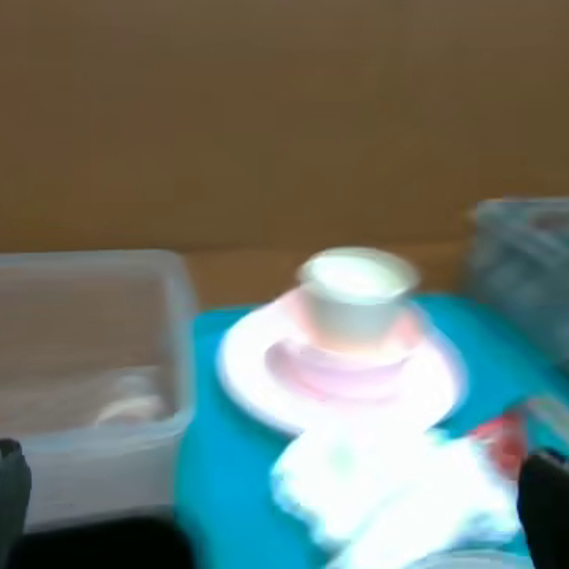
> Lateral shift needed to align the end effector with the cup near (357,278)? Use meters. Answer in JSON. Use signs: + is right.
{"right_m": 0.061}
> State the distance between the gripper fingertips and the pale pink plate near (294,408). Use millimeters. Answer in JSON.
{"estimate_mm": 269}
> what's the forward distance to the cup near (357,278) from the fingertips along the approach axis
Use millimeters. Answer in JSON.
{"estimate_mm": 278}
